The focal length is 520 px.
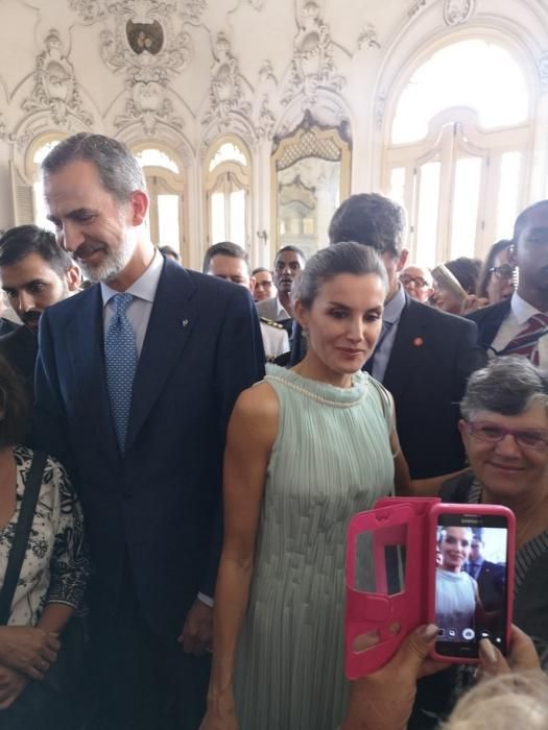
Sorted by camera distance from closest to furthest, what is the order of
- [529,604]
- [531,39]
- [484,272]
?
1. [529,604]
2. [484,272]
3. [531,39]

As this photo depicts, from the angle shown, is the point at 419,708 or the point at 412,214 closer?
the point at 419,708

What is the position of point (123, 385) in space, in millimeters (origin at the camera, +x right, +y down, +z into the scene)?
(-457, 62, 1595)

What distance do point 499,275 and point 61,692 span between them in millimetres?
2845

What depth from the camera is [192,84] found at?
11328mm

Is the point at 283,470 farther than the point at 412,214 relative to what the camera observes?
No

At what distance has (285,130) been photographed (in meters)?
10.0

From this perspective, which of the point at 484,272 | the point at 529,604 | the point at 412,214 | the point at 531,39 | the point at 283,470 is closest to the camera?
the point at 529,604

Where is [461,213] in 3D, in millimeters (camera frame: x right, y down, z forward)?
(2951, -2385, 8234)

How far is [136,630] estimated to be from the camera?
1.70 meters

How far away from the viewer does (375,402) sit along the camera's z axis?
5.04ft

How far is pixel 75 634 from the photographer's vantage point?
170 centimetres

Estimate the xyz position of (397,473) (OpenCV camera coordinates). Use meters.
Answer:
(0.38, 0.33, 1.60)

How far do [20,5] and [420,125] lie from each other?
8.32m

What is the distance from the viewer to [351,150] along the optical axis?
9039mm

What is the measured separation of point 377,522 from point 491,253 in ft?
9.72

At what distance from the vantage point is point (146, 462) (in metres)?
1.55

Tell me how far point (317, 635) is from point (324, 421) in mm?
594

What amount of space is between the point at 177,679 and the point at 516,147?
799cm

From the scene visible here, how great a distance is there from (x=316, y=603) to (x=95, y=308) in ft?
3.61

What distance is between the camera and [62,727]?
1632 mm

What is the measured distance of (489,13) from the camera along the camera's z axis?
23.6 feet

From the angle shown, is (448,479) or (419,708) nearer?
(419,708)
